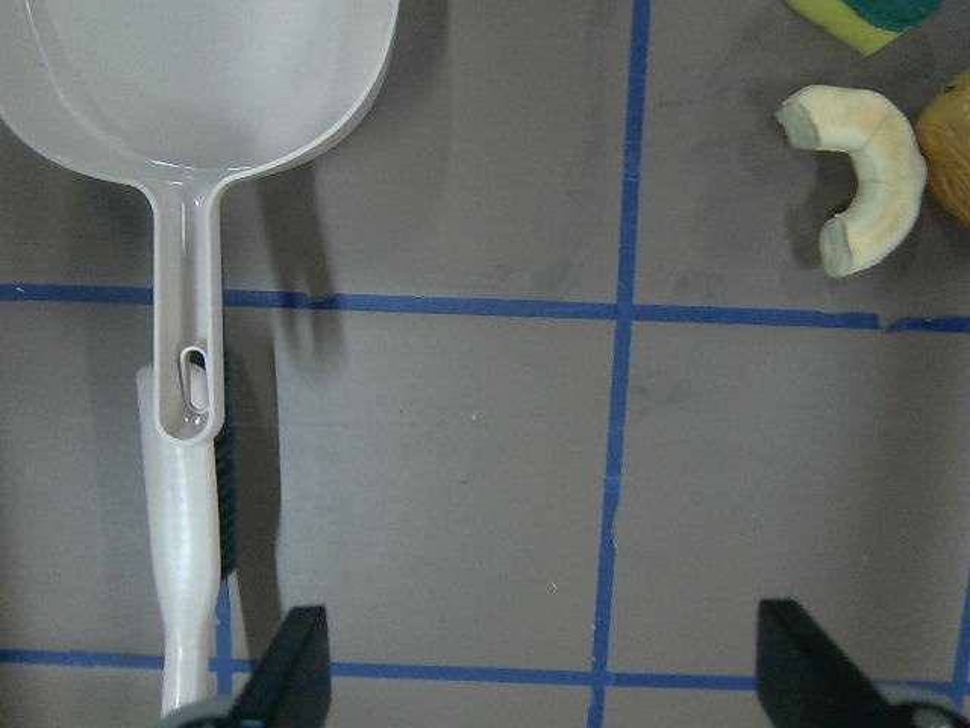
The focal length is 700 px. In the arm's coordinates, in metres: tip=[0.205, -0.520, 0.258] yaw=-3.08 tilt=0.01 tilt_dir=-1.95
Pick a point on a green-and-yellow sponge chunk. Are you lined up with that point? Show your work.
Green-and-yellow sponge chunk: at (860, 31)
Where the gripper would land: (509, 419)
Offset right in the image ≈ 0.195 m
Offset up in the image ≈ 0.215 m
Image right, in the arm's axes = (cos(yaw), sin(yaw)) = (cos(-3.08), sin(-3.08)) = (-0.998, -0.062)
Image up, in the arm's axes = (-sin(yaw), cos(yaw)) = (0.062, -0.998)
Move = offset right · image right + offset up · image up = 0.195 · (-0.998, -0.062) + 0.215 · (0.062, -0.998) = (-0.181, -0.227) m
Target = tip + move = (0.205, -0.520) + (-0.181, -0.227) = (0.024, -0.747) m
Distance to move = √((-0.181)² + (-0.227)²) = 0.290 m
Lined up (within 0.02 m)? 0.290 ≥ 0.02, so no
